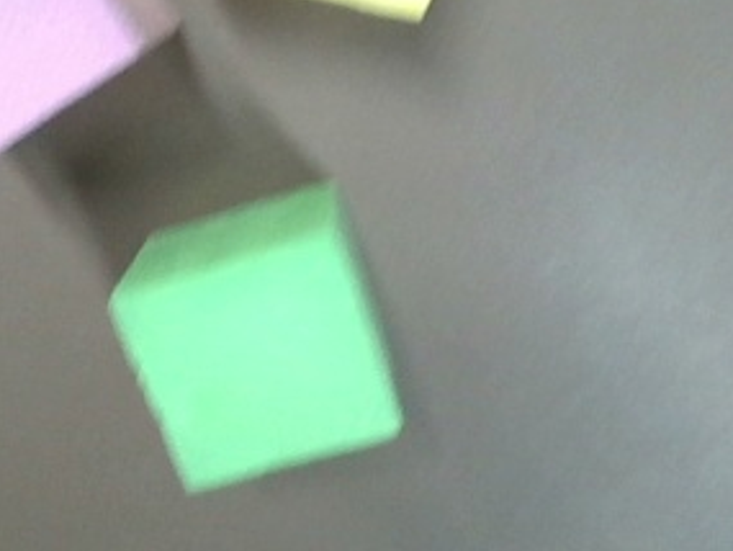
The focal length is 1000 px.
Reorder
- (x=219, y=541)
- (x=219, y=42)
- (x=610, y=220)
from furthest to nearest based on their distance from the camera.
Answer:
1. (x=219, y=541)
2. (x=610, y=220)
3. (x=219, y=42)

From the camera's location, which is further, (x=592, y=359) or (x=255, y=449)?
(x=592, y=359)

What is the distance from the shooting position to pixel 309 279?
25.0 centimetres

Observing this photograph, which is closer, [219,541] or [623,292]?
[623,292]

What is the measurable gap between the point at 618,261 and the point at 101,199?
0.529ft

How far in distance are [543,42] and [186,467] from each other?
158mm

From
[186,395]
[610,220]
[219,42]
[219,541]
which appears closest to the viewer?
[186,395]

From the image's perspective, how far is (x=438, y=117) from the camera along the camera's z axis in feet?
0.980

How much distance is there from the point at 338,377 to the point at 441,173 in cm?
7.8

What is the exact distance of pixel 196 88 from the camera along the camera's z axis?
0.963 feet

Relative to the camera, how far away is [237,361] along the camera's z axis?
25.6cm

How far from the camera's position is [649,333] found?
1.058 ft

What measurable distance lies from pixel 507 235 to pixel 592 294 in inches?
1.33

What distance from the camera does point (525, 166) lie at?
0.304 metres

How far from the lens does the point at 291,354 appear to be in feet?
0.841

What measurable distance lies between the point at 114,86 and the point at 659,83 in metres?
0.162

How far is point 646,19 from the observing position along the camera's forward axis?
0.957ft

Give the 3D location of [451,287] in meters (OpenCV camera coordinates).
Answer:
(0.026, 0.003, 0.315)

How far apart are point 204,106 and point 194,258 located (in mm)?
54

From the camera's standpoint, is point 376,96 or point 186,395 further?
point 376,96

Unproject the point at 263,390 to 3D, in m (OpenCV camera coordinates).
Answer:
(-0.027, 0.030, 0.259)

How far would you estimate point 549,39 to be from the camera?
0.960 feet

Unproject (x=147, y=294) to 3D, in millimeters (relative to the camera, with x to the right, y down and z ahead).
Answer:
(-56, 5, 251)
